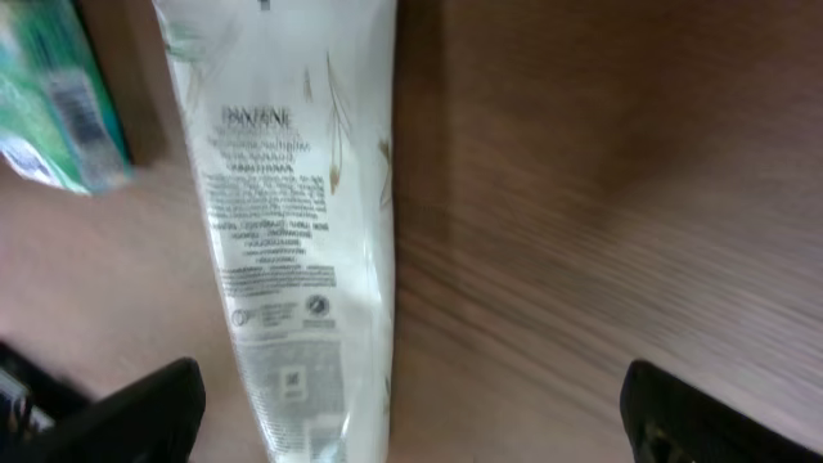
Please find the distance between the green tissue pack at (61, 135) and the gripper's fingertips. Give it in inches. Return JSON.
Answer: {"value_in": 6.8}
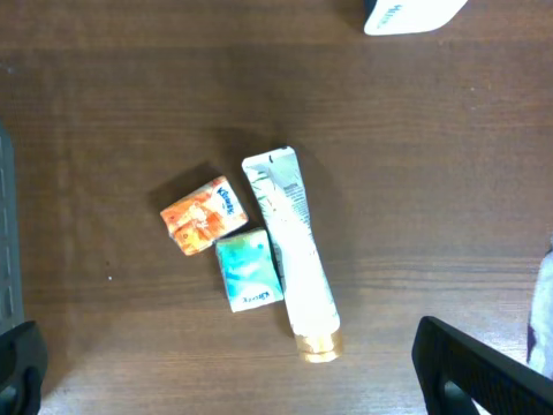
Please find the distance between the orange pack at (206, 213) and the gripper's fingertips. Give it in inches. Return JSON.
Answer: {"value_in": 11.0}
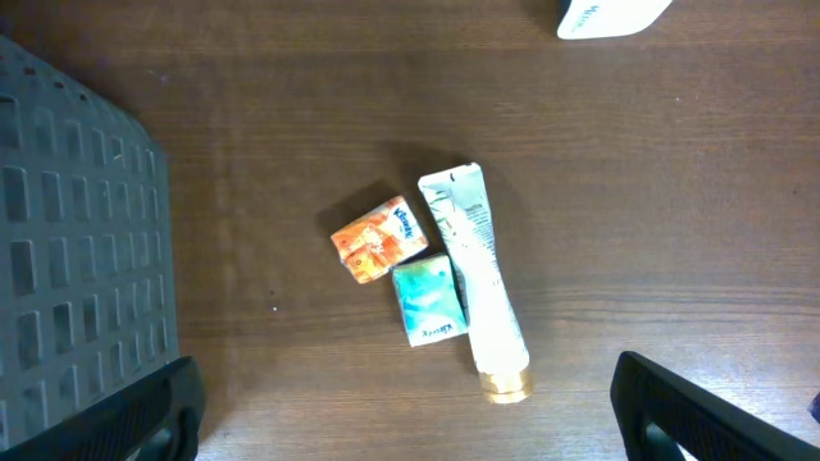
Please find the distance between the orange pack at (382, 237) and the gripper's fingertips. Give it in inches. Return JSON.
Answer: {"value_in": 11.0}
